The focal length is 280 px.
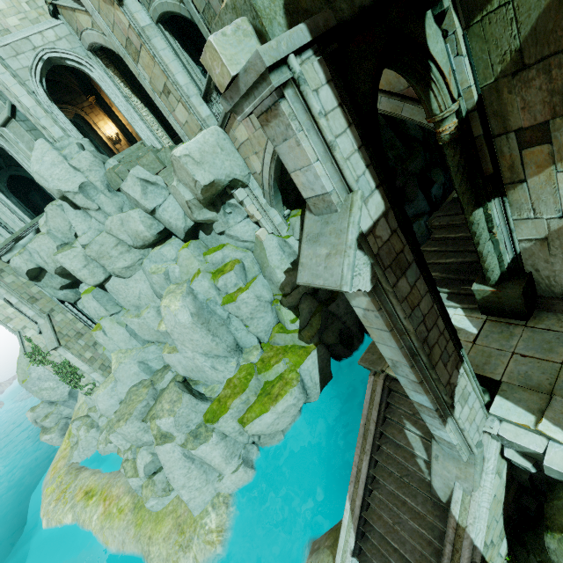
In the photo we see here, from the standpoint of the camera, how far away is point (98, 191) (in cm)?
1372

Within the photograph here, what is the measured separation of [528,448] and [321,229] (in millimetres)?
5617

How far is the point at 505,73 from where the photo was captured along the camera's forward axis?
4492 millimetres

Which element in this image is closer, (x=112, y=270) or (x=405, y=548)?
(x=405, y=548)

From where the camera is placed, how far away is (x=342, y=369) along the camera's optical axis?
1612cm

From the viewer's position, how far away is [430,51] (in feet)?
14.4

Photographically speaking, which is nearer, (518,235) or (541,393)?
(541,393)

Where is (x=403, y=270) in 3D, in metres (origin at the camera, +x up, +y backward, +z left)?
(0.15, -3.87, -1.67)

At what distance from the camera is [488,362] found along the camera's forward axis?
21.2 feet

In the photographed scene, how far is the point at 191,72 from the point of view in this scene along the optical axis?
16.6 metres

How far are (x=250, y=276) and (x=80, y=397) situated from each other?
26107 mm

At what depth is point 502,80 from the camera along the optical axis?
457 centimetres

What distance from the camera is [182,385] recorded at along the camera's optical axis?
14.1 metres

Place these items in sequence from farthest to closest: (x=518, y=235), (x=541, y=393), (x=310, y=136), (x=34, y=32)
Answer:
(x=34, y=32) → (x=518, y=235) → (x=541, y=393) → (x=310, y=136)

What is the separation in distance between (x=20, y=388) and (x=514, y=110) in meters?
103

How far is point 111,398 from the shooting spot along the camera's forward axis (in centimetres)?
1795

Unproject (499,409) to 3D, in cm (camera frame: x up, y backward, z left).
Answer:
(-256, -564, -436)

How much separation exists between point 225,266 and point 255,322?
133 inches

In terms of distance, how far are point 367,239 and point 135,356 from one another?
18031 millimetres

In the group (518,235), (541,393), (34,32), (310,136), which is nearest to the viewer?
(310,136)

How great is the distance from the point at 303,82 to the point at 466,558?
860cm

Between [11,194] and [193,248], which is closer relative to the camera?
[193,248]

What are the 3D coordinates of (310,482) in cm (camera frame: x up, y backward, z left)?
(-881, -1234, -125)
